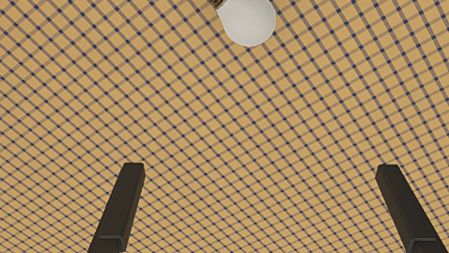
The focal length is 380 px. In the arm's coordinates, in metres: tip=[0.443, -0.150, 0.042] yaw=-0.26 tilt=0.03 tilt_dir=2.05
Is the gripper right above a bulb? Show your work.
Bulb: at (239, 10)
Where the gripper would land: (252, 36)
Error right in the image ~ -0.008 m
Error up in the image ~ 0.015 m
Image right, in the arm's axes = (cos(yaw), sin(yaw)) = (cos(-0.26), sin(-0.26)) = (0.966, -0.257)
Image up, in the arm's axes = (-sin(yaw), cos(yaw)) = (0.257, 0.966)
Move = error right * image right + error up * image up = -0.008 * (0.966, -0.257) + 0.015 * (0.257, 0.966) = (-0.004, 0.017) m
Target = tip + move = (0.443, -0.150) + (-0.004, 0.017) = (0.439, -0.133) m
Length of the move = sqrt((-0.004)**2 + 0.017**2) = 0.017 m
Lined up (within 0.02 m)? 0.017 < 0.02, so yes
